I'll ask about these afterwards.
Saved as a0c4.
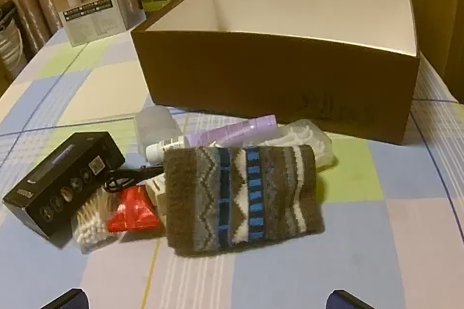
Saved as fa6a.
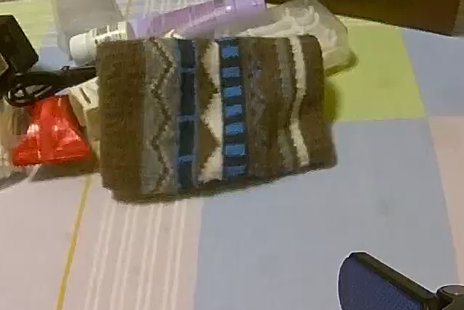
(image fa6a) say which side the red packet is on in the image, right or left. Left
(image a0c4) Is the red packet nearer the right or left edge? Left
